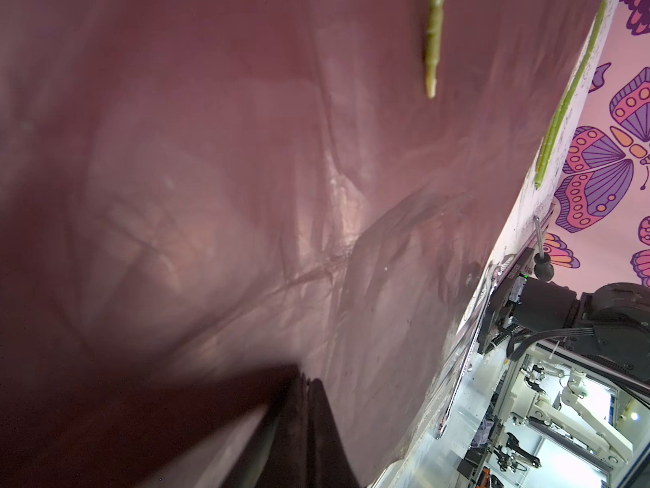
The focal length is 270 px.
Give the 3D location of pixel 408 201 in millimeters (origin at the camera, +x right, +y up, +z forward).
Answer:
(32, 16, 109)

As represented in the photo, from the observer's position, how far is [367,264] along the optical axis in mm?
104

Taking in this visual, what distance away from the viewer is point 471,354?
1.182ft

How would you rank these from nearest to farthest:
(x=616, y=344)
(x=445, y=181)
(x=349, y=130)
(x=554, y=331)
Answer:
(x=349, y=130) < (x=445, y=181) < (x=616, y=344) < (x=554, y=331)

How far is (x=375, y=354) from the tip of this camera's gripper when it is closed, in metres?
0.05

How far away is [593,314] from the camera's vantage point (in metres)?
0.33

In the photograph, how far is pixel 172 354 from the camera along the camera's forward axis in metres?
0.06

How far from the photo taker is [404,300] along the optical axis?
0.461ft

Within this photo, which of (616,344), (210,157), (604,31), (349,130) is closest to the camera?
(210,157)

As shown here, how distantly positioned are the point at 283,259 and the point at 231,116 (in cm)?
3.6

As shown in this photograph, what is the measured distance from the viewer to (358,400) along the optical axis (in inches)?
5.51

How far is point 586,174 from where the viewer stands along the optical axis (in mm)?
545

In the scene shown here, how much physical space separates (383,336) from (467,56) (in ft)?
0.38

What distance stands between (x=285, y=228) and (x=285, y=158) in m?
0.02

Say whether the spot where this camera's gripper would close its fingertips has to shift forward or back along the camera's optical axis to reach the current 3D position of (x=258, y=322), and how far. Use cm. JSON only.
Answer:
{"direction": "back", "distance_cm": 2.0}

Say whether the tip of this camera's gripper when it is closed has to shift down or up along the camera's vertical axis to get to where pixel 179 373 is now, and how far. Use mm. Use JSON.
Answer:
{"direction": "up", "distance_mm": 21}

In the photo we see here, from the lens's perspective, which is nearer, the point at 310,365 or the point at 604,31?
the point at 310,365

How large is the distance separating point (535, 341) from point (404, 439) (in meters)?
0.23

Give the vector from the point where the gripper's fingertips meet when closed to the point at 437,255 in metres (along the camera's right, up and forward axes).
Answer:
(0.068, 0.044, 0.060)

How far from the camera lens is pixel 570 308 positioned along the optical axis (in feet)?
1.16

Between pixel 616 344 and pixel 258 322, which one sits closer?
pixel 258 322

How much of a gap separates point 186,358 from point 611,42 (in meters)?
0.73

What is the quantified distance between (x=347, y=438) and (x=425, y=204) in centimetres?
11.8

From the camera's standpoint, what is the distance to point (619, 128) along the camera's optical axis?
1.645 feet

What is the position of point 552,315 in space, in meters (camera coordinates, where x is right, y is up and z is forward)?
(0.276, -0.081, 0.358)

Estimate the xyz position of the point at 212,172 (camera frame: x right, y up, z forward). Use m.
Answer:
(-0.022, 0.013, 0.052)

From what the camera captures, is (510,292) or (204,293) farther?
(510,292)
